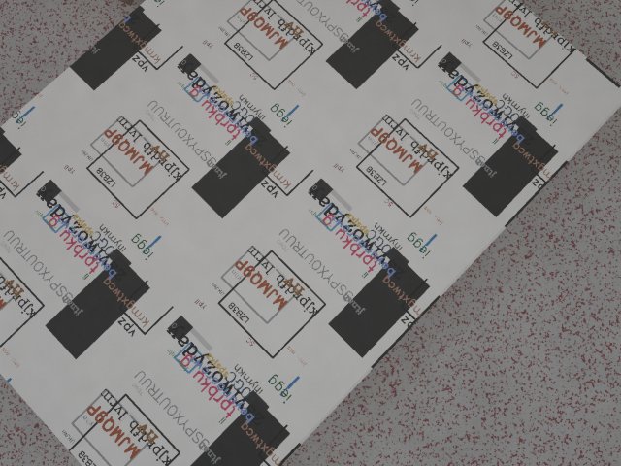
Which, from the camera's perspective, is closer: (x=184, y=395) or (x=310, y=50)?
(x=184, y=395)

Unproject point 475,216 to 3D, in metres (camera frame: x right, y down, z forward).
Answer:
(0.058, -0.006, 0.209)

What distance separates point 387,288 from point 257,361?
5.1cm

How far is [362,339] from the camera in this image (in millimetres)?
201

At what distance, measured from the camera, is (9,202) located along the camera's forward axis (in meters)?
0.21

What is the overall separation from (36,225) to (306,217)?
0.312 ft

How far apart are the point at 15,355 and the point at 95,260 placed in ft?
0.13

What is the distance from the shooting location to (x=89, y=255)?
0.21 metres

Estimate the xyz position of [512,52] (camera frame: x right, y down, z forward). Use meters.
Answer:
(0.075, -0.067, 0.220)

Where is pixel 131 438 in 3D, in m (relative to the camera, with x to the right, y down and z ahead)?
(-0.059, 0.068, 0.195)

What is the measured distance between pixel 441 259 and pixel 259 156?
7.4cm

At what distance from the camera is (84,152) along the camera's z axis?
0.699 ft

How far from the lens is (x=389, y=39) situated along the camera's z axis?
0.22 metres

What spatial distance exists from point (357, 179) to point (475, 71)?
61 millimetres

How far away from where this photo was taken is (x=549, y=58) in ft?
0.72

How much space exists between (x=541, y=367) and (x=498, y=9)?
13.4 centimetres

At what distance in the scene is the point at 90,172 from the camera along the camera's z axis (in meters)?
0.21

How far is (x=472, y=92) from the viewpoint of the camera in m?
0.22

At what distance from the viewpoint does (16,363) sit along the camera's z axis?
0.654 ft
